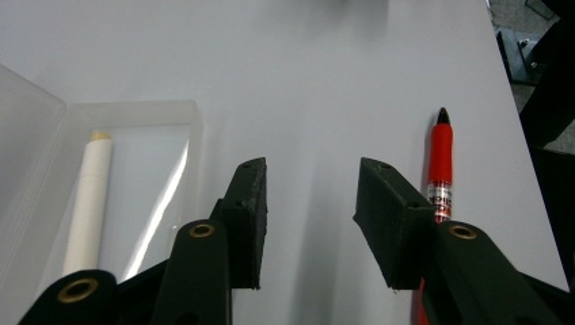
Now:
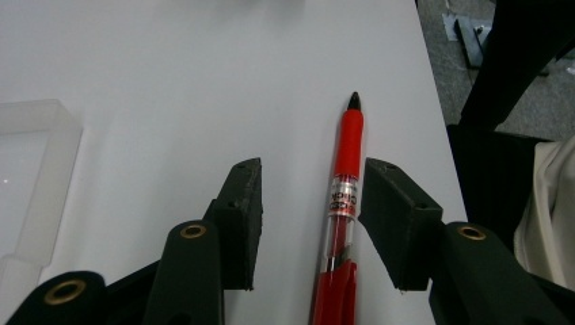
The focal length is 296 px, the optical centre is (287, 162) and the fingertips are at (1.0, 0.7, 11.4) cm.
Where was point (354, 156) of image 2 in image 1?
[447, 165]
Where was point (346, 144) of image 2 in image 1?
[438, 154]
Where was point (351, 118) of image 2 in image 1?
[442, 131]
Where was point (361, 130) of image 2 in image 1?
[451, 143]
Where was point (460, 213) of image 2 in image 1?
[543, 223]
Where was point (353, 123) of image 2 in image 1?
[444, 136]
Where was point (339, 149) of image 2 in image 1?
[431, 159]
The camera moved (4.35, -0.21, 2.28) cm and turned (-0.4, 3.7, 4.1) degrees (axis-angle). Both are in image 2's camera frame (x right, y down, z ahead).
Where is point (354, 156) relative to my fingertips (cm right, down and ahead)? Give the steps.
Same point in image 1: (447, 165)
Lens distortion: small
With the camera's turn undone = (447, 165) rotated by (0.4, -3.7, -4.1) degrees = (423, 152)
Disparity in x = 423 − 354 = 69 px
Pixels from centre = 423 − 287 = 136 px
Depth = (focal length × move right − pixels from centre × move ahead) ÷ disparity = (296 × 4.35 − 136 × 2.28) ÷ 69 = (1287.6 − 310.08) ÷ 69 = 977.52 ÷ 69 = 14.2 cm
Right of the camera = (x − centre x) × depth ÷ focal length = (354 − 287) × 14.2 ÷ 296 = 3.2 cm
Down from the camera = (y − centre y) × depth ÷ focal length = (156 − 162) × 14.2 ÷ 296 = -0.3 cm
Offset = (right, down, depth) − fingertips = (3.2, -0.3, 14.2) − (1.0, 0.7, 11.4) = (2.2, -1.0, 2.8) cm
Would the fingertips close on that exact spot? no
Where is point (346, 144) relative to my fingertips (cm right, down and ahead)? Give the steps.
Same point in image 1: (438, 154)
Lens distortion: small
With the camera's turn undone = (438, 154) rotated by (0.4, -3.7, -4.1) degrees = (414, 142)
Disparity in x = 414 − 346 = 68 px
Pixels from centre = 414 − 287 = 127 px
Depth = (focal length × move right − pixels from centre × move ahead) ÷ disparity = (296 × 4.35 − 127 × 2.28) ÷ 68 = (1287.6 − 289.56) ÷ 68 = 998.04 ÷ 68 = 14.7 cm
Right of the camera = (x − centre x) × depth ÷ focal length = (346 − 287) × 14.7 ÷ 296 = 2.9 cm
Down from the camera = (y − centre y) × depth ÷ focal length = (144 − 162) × 14.7 ÷ 296 = -0.9 cm
Offset = (right, down, depth) − fingertips = (2.9, -0.9, 14.7) − (1.0, 0.7, 11.4) = (1.9, -1.6, 3.3) cm
Would the fingertips close on that exact spot? no
